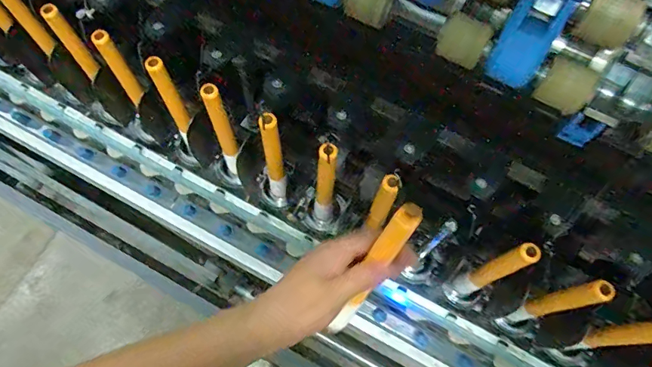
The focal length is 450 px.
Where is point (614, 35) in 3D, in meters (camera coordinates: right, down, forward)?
(0.165, -0.085, 0.254)

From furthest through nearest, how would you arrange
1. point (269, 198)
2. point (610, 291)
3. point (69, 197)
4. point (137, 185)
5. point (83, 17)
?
1. point (69, 197)
2. point (137, 185)
3. point (269, 198)
4. point (83, 17)
5. point (610, 291)

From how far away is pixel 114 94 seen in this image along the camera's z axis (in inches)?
23.03

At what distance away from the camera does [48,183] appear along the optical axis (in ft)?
3.867

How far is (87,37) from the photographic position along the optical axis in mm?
477

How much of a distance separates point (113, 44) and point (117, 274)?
41.64 inches

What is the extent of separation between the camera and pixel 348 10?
0.990ft

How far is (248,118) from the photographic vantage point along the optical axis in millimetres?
532

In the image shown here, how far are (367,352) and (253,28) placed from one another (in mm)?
973

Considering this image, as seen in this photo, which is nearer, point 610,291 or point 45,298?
point 610,291

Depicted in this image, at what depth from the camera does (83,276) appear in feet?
4.403

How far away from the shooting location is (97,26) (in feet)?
1.538

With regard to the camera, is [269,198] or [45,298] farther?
[45,298]

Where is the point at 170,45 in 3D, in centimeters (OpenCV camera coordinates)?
(-16.6, -14.7, 47.4)

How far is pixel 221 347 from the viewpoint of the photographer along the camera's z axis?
0.363m

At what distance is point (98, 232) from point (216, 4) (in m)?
1.133

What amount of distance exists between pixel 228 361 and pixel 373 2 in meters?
0.296

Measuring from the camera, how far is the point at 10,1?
0.515 meters

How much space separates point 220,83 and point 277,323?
0.885ft

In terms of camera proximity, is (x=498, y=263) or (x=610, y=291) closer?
(x=610, y=291)

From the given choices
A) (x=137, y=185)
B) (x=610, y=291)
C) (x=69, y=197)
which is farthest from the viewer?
(x=69, y=197)

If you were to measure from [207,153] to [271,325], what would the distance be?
328 millimetres

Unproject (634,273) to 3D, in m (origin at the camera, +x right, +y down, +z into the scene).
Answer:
(0.273, 0.080, 0.395)
